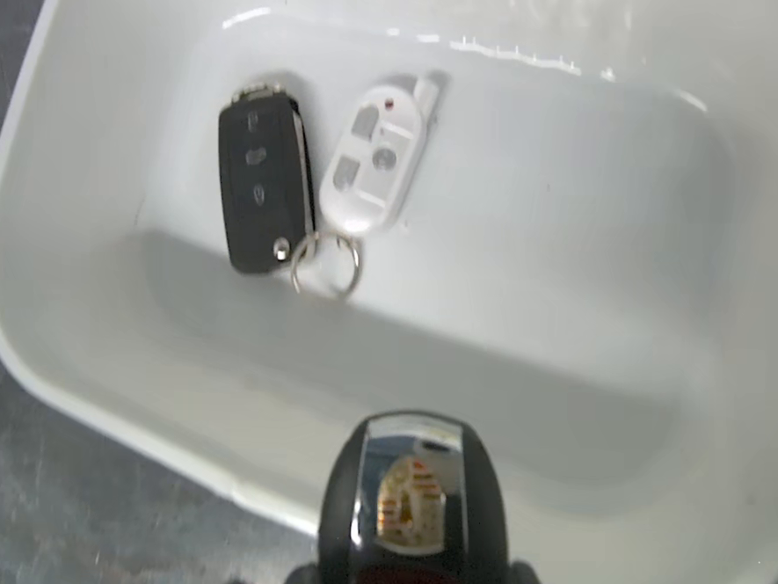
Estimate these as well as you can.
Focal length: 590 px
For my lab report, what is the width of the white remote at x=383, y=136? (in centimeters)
3.1cm
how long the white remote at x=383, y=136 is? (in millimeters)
54mm
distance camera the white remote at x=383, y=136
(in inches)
8.5in
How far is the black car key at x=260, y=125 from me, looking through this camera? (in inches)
8.9in
